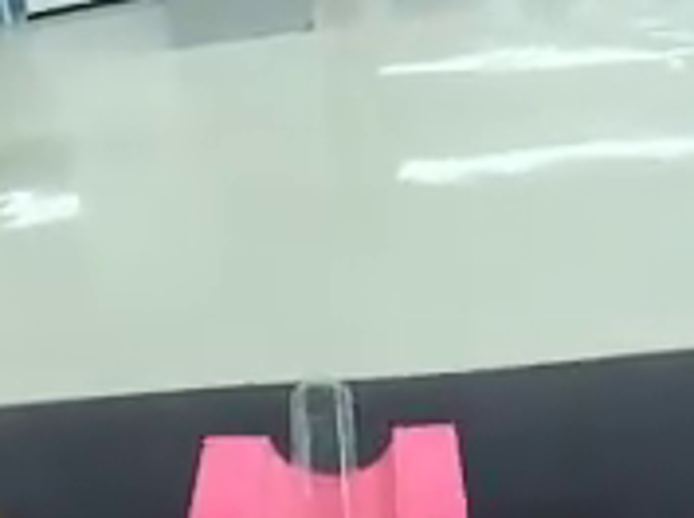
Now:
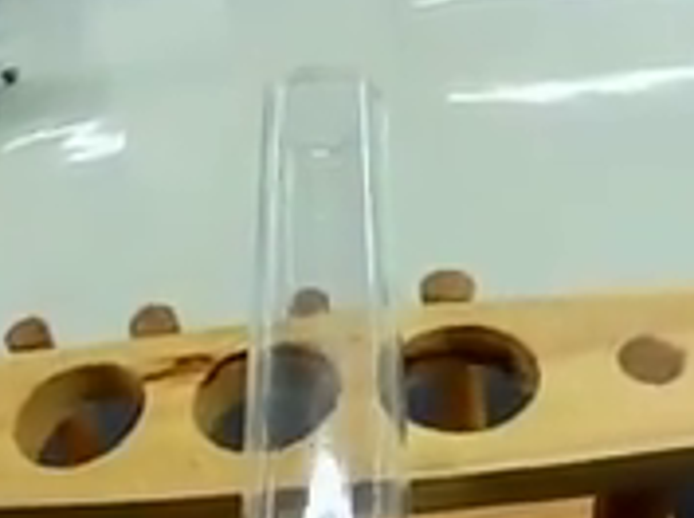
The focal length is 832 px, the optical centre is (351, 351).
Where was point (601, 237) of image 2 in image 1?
[484, 315]
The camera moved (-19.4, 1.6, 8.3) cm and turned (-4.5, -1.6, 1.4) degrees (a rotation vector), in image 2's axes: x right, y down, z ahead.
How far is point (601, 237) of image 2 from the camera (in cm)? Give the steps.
In image 1: (484, 315)
Lens distortion: too large to triangulate
Depth ≈ 169.8 cm
